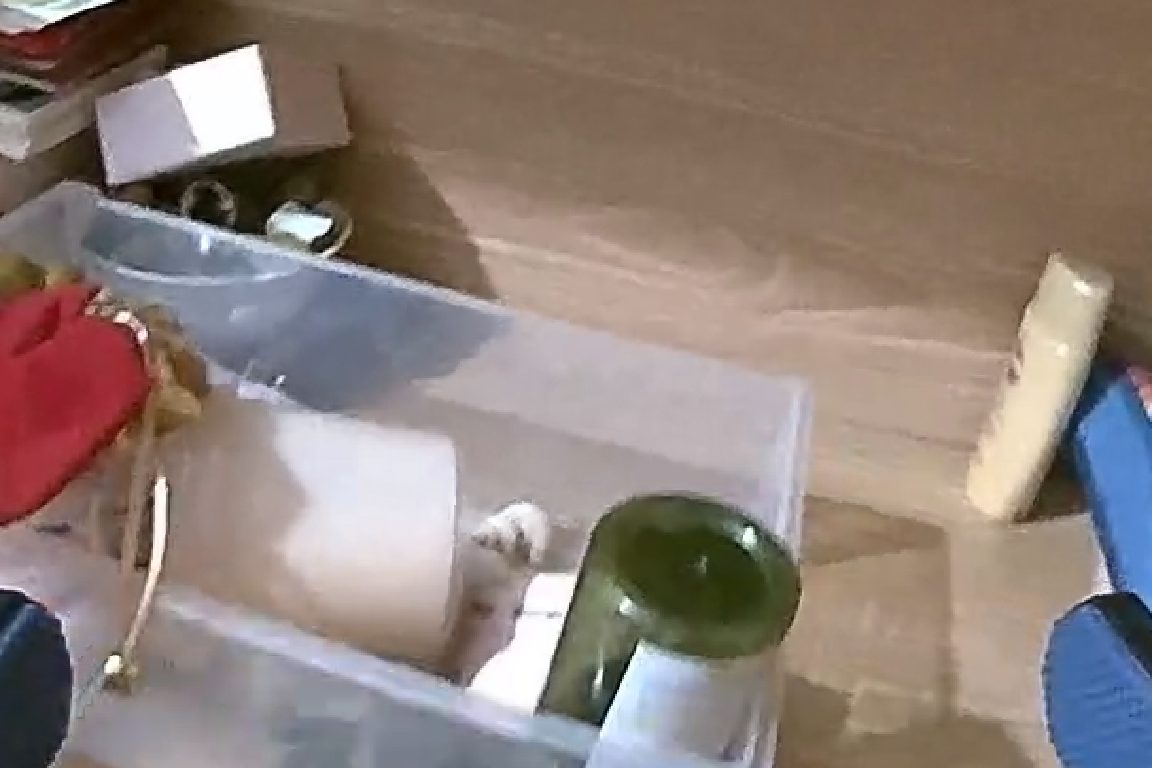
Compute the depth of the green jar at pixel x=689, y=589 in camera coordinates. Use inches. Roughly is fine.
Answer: around 8 inches
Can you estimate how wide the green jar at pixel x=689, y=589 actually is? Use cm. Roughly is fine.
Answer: around 4 centimetres
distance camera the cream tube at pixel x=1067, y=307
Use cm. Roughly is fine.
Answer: around 38 centimetres
